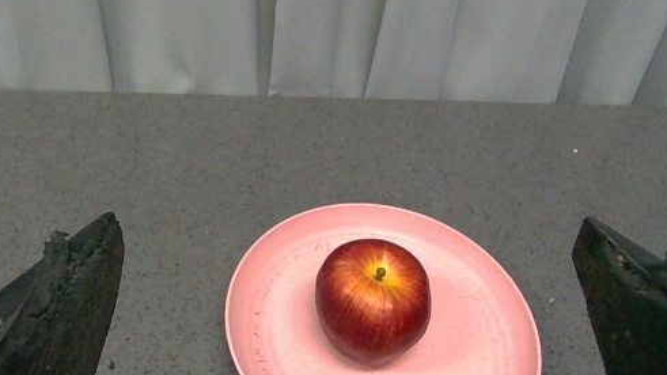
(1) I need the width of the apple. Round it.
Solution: 3 inches.
